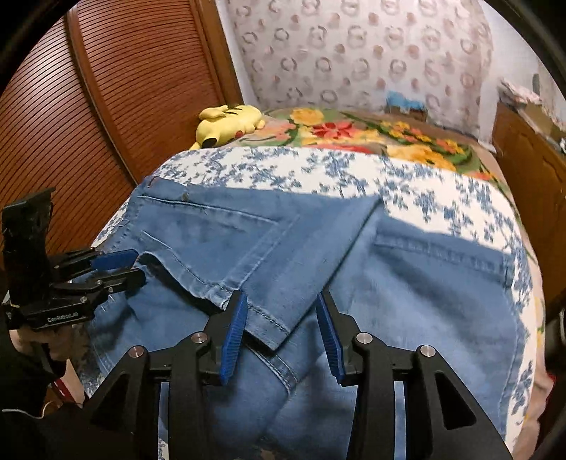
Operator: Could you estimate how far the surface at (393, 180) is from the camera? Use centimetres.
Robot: 24.8 centimetres
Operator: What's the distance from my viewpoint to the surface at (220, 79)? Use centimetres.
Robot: 94.4 centimetres
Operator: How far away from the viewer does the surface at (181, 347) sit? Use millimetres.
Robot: 69 millimetres
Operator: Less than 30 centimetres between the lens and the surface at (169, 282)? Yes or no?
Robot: yes
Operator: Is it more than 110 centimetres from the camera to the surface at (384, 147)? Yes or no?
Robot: no
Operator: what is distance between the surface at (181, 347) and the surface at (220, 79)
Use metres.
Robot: 1.314 metres
